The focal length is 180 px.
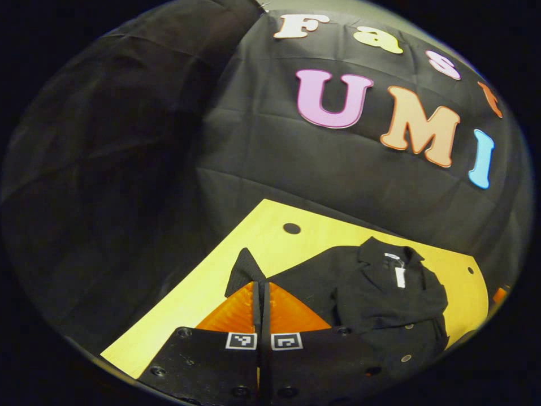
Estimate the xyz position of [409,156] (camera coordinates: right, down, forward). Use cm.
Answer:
(52.6, -19.9, 50.7)

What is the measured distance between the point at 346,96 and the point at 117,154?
2.552ft

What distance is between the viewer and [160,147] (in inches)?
19.81

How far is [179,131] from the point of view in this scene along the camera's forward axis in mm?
574

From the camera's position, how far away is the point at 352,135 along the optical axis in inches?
22.92

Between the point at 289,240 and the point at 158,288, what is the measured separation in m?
0.74

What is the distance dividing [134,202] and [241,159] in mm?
509

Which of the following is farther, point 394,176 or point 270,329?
point 394,176

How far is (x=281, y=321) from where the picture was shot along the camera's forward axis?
7.9cm

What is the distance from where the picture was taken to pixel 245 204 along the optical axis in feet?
2.90

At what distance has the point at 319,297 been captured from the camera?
0.895 feet

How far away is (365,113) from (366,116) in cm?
1.1

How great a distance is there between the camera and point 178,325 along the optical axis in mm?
177

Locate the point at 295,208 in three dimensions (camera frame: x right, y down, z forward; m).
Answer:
(0.085, 0.023, 0.605)

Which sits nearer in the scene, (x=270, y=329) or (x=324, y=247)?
(x=270, y=329)

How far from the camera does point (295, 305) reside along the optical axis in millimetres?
97

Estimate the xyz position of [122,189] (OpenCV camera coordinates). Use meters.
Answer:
(-0.418, -0.045, 0.379)

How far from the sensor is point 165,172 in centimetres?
58.5

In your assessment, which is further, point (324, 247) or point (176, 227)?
point (176, 227)

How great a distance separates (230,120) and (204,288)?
0.77 m

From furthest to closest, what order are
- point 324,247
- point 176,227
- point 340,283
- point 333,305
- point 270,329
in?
point 176,227, point 324,247, point 340,283, point 333,305, point 270,329

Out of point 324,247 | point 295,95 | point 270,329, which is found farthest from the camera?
point 295,95

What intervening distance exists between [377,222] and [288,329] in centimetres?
74.1
